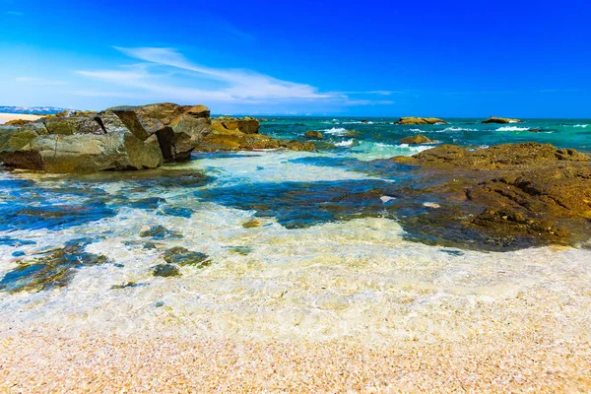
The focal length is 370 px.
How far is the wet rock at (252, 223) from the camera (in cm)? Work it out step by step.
Endpoints: (242, 225), (260, 222)
Physical size ≈ 36.9 cm
Apparent size = √((260 − 242)² + (225 − 222)²) = 18 px
Distance from the camera = focal length × physical size ÷ apparent size = 370 × 36.9 ÷ 18 = 758.5 cm
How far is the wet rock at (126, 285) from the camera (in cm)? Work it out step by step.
Endpoints: (111, 288), (138, 284)
Physical size ≈ 34.9 cm
Apparent size = √((138 − 111)² + (288 − 284)²) = 27 px
Distance from the camera = focal length × physical size ÷ apparent size = 370 × 34.9 ÷ 27 = 478.3 cm
